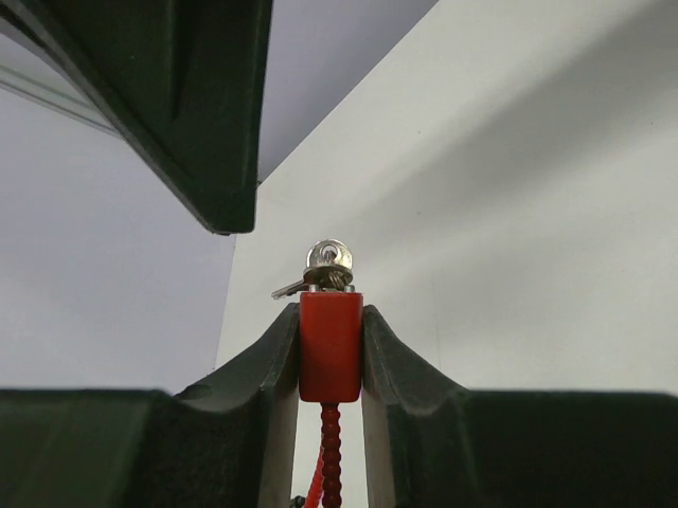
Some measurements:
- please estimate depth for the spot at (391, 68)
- It's about 501 millimeters away.
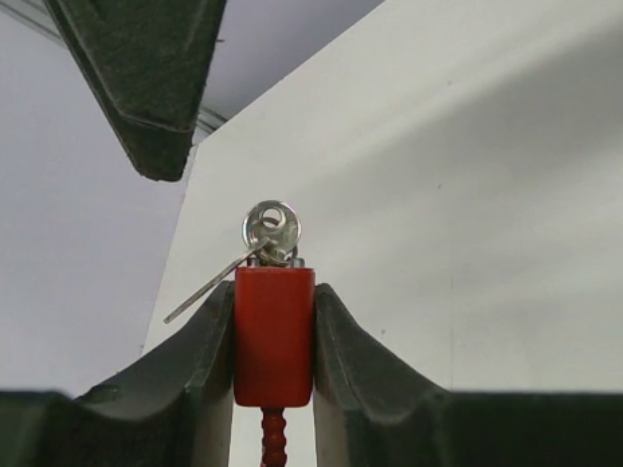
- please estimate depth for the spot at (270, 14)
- It's about 645 millimeters away.
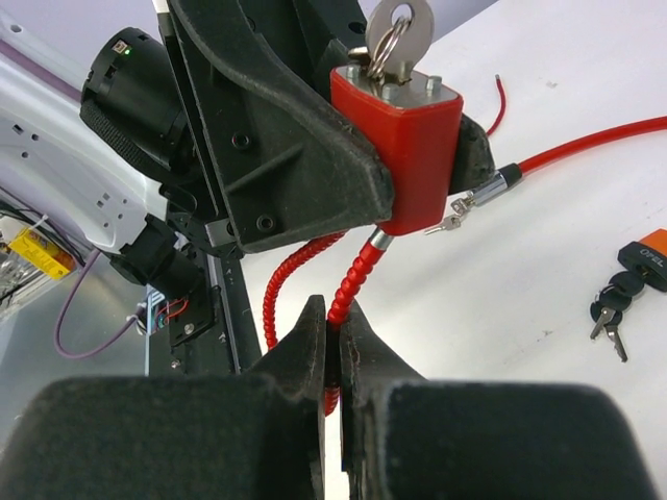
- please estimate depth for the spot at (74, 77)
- It's about 294 millimeters away.
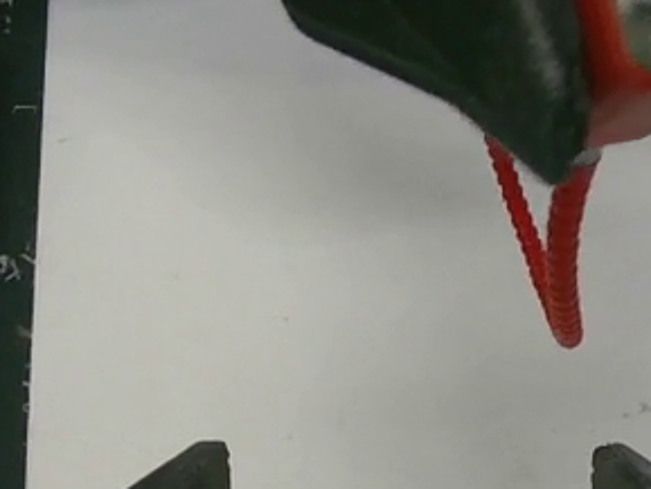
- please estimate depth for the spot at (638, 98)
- It's about 88 millimeters away.
